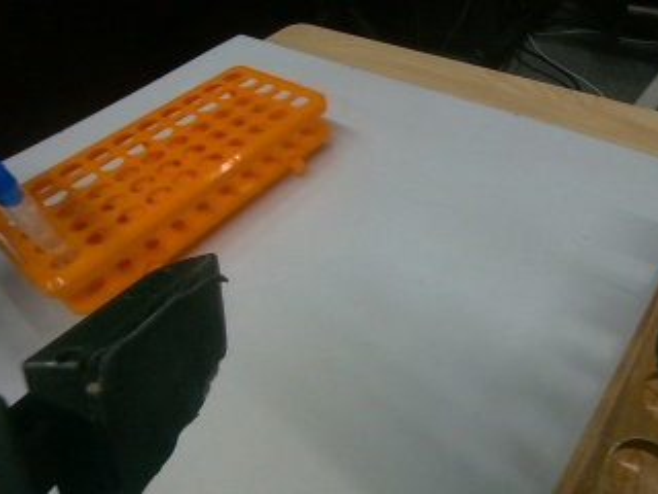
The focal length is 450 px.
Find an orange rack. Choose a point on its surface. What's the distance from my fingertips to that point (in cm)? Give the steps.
Where the fingertips would meet: at (429, 272), depth ~ 11.2 cm
Orange rack: at (142, 192), depth ~ 30.9 cm
Ahead = object depth - fingertip depth = 30.9 - 11.2 = 19.7 cm
Right of the fingertips ~ -18.3 cm
Down from the fingertips ~ -4.4 cm
Distance = sqrt(ahead**2 + right**2 + down**2) = sqrt(19.7**2 + (-18.3)**2 + (-4.4)**2) = 27.2 cm
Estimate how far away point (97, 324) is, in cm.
6.2
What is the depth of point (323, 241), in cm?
32.8
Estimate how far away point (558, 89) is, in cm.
46.7
